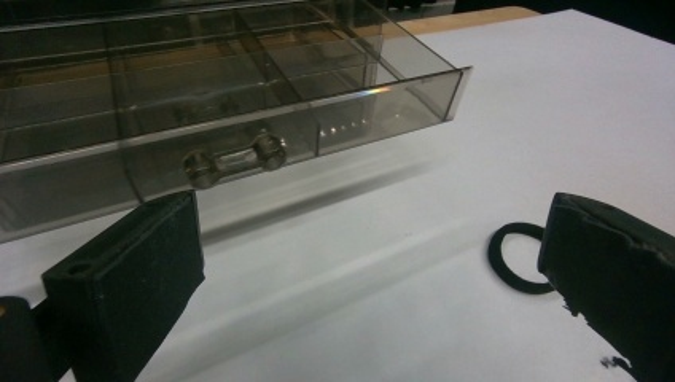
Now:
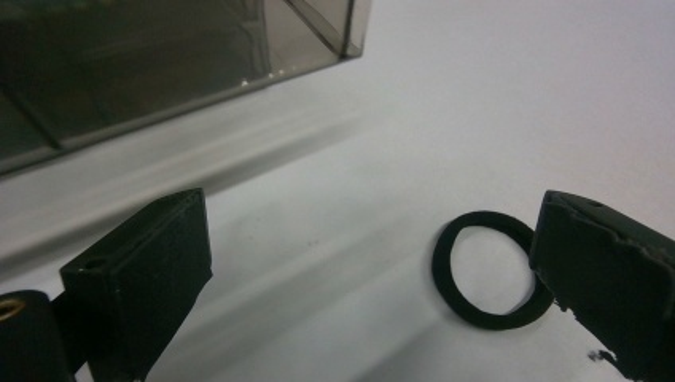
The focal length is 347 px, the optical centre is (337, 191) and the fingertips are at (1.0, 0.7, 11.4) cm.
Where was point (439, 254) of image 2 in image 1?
[493, 246]
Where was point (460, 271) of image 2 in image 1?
[508, 257]
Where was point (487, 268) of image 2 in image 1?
[526, 258]
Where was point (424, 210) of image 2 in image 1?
[482, 220]
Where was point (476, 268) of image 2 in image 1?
[519, 257]
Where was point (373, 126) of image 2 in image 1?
[442, 165]
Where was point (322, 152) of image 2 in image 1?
[407, 180]
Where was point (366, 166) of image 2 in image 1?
[439, 190]
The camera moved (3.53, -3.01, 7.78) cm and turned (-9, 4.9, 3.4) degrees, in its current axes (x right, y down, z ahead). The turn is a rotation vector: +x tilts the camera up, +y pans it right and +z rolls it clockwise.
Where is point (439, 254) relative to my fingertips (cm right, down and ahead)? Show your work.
In image 1: (493, 246)
Lens distortion: small
With the camera's turn undone = (493, 246) rotated by (9, -4.9, -3.4) degrees = (458, 182)
Parallax in y = 182 - 254 = -72 px
Pixels from centre = 182 - 191 = -9 px
Depth = (focal length * move down - pixels from centre * move ahead) / parallax = (347 * (-3.01) - (-9) * 7.78) / (-72) = (-1044.47 - (-70.02)) / (-72) = -974.45 / (-72) = 13.5 cm
Right of the camera = (x - centre x) * depth / focal length = (439 - 337) * 13.5 / 347 = 4.0 cm
Down from the camera = (y - centre y) * depth / focal length = (254 - 191) * 13.5 / 347 = 2.5 cm
From the fingertips = (right, down, depth) - fingertips = (4.0, 2.5, 13.5) - (1.0, 0.7, 11.4) = (3.0, 1.8, 2.1) cm
Would the fingertips close on that exact spot? no
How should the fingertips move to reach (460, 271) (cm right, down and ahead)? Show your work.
In image 1: (508, 257)
Lens distortion: small
With the camera's turn undone = (508, 257) rotated by (9, -4.9, -3.4) degrees = (472, 192)
Parallax in y = 192 - 271 = -79 px
Pixels from centre = 192 - 191 = 1 px
Depth = (focal length * move down - pixels from centre * move ahead) / parallax = (347 * (-3.01) - 1 * 7.78) / (-79) = (-1044.47 - 7.78) / (-79) = -1052.25 / (-79) = 13.3 cm
Right of the camera = (x - centre x) * depth / focal length = (460 - 337) * 13.3 / 347 = 4.7 cm
Down from the camera = (y - centre y) * depth / focal length = (271 - 191) * 13.3 / 347 = 3.1 cm
From the fingertips = (right, down, depth) - fingertips = (4.7, 3.1, 13.3) - (1.0, 0.7, 11.4) = (3.7, 2.4, 1.9) cm
Would the fingertips close on that exact spot? no
